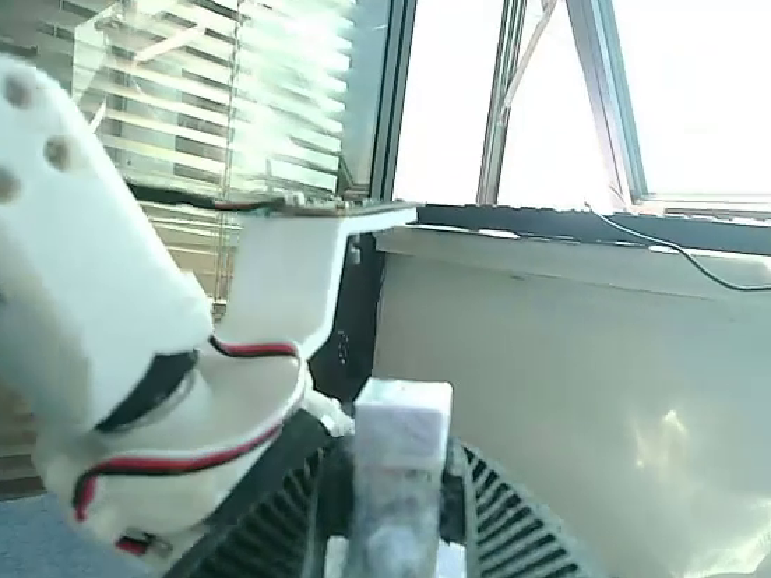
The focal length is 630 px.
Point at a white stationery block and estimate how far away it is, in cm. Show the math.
Location: (401, 420)
Edge pixels: (351, 522), (438, 529)
Size in pixels = √((438 - 351)² + (529 - 522)²) = 87 px
True size ≈ 1.6 cm
Depth = focal length × true size / size in pixels = 630 × 1.6 / 87 = 11.6 cm
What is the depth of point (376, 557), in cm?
11.7
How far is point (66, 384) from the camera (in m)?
0.126
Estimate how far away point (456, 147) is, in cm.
80.0
